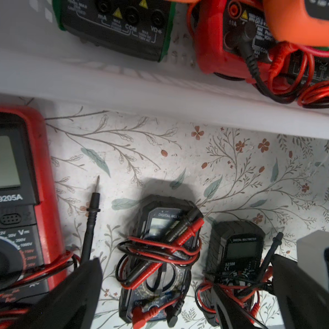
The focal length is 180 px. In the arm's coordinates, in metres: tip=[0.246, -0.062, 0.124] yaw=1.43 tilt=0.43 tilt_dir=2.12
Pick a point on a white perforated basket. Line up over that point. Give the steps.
White perforated basket: at (178, 105)
Spot straight below the gripper: (154, 203)
Offset right in the image: about -0.002 m
Offset up in the image: about 0.077 m
Image right, in the arm's axes = (cos(yaw), sin(yaw)) = (cos(1.43), sin(1.43)) = (0.140, 0.990)
Image up, in the arm's axes = (-sin(yaw), cos(yaw)) = (-0.990, 0.140)
Move = offset right * image right + offset up * image up = -0.002 * (0.140, 0.990) + 0.077 * (-0.990, 0.140) = (-0.077, 0.009) m
New position = tip + move = (0.246, -0.062) + (-0.077, 0.009) = (0.169, -0.053) m
Length of the move = sqrt((-0.077)^2 + 0.009^2) = 0.078 m
Lined up before moving (within 0.02 m)? 0.078 >= 0.02, so no
